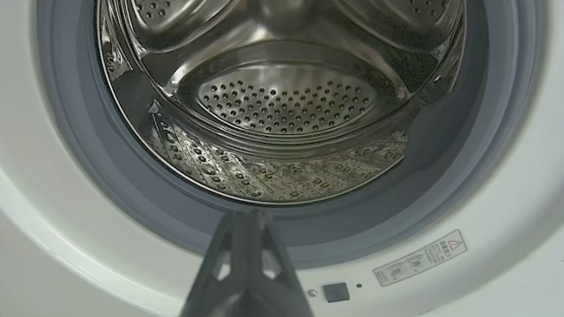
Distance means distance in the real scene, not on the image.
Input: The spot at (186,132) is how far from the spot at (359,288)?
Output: ~429 mm.
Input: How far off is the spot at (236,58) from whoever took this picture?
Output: ~712 mm.
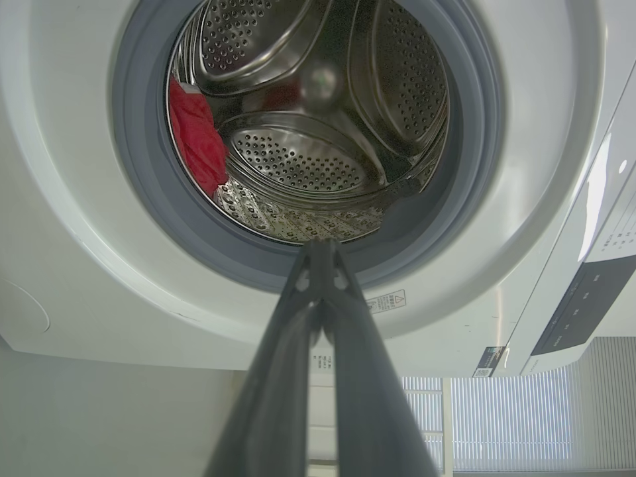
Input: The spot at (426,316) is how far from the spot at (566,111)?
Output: ~251 mm.
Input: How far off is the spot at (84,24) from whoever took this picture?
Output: ~254 mm.
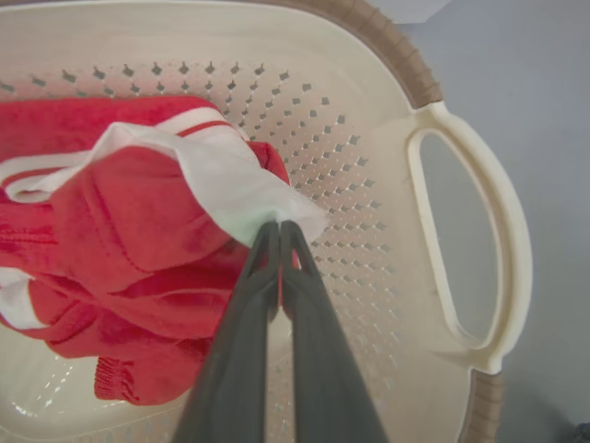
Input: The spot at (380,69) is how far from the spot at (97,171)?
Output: ~139 mm.
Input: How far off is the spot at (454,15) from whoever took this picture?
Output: ~339 mm.
